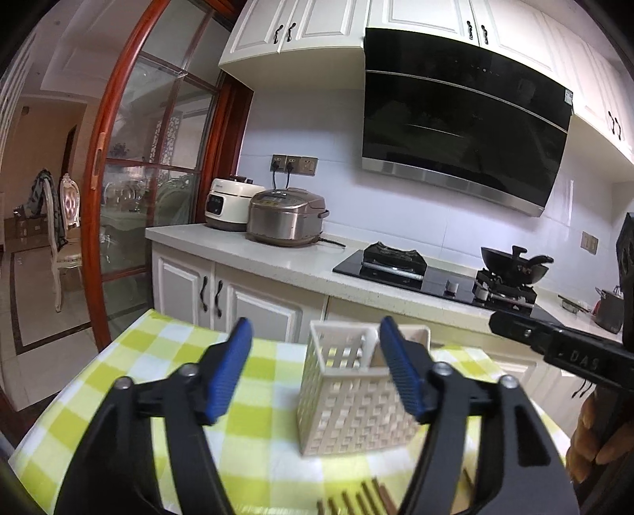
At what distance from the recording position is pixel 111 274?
0.806 m

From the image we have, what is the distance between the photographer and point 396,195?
1.058 meters

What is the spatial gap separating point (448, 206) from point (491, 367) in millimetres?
774

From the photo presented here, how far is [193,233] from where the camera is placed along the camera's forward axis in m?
0.865

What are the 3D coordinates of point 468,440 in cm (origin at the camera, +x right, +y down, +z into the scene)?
(22.3, 26.2, 23.1)

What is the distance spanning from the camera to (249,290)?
2.321 ft

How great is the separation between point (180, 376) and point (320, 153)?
1213 millimetres

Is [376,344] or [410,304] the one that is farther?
[410,304]

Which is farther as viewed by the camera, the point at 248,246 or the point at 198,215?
the point at 198,215

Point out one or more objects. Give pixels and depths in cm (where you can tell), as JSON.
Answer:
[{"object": "green-and-white checked tablecloth", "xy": [159, 357], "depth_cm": 31.5}, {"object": "glass sliding door", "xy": [151, 198]}, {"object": "counter", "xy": [277, 262], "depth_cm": 67.1}, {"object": "white perforated utensil basket", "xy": [357, 400], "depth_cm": 18.8}, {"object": "wok", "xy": [515, 264], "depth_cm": 59.6}, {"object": "black hob", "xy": [436, 277]}]

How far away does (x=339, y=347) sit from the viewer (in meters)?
0.258

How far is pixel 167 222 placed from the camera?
1.108 meters

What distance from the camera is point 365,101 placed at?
31.54 inches

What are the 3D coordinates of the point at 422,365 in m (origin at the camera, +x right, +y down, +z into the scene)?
(0.043, 0.042, 0.086)

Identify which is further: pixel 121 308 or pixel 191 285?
pixel 121 308

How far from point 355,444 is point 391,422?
4.9 centimetres

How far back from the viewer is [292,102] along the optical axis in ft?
3.717

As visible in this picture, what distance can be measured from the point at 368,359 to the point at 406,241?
0.924 m
